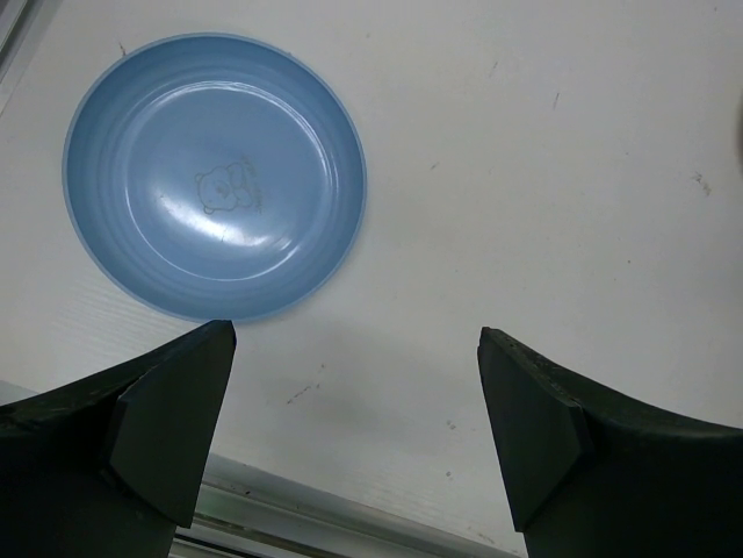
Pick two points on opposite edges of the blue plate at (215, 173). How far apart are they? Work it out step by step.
True span ≈ 19.8 cm
Edges: (64, 180), (365, 173)
Apparent span = √((365 − 64)² + (180 − 173)²) = 301 px
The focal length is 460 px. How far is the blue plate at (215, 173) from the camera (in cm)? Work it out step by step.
Depth = focal length × true span / apparent span = 460 × 19.8 / 301 = 30.3 cm
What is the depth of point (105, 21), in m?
0.315
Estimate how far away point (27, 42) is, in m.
0.306
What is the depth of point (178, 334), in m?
0.324
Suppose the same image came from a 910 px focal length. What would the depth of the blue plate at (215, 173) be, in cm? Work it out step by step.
Depth = focal length × true span / apparent span = 910 × 19.8 / 301 = 59.9 cm
